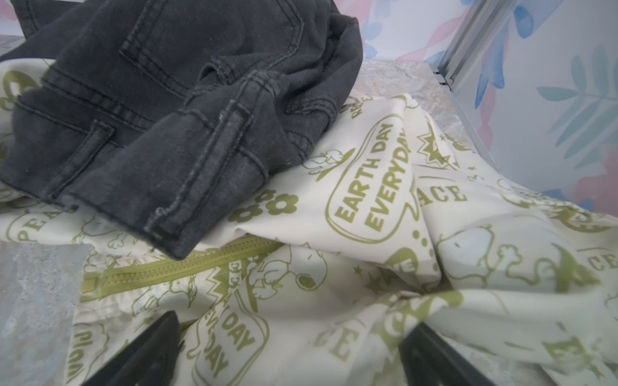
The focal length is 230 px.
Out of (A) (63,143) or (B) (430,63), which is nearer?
(A) (63,143)

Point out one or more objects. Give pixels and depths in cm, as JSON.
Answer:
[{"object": "cream printed fabric", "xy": [367, 209], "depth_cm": 11.0}]

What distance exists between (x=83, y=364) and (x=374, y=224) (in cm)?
17.1

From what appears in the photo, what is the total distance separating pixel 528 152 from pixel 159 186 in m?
0.41

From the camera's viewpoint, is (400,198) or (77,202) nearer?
(77,202)

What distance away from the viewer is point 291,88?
149mm

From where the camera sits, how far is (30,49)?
0.667 feet

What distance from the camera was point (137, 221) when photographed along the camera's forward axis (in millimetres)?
78

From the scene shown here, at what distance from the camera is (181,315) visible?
0.15m

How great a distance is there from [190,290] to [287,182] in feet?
0.37

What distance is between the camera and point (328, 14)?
0.688 ft

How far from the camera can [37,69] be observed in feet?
0.46

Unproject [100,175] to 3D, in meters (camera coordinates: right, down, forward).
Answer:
(-0.078, -0.006, 0.078)

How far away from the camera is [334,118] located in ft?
0.52

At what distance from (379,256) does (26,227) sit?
21.7 centimetres

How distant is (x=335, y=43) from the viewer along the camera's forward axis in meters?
0.22

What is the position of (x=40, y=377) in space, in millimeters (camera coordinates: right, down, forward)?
(-169, 109, 127)

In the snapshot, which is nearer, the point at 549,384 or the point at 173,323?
the point at 173,323
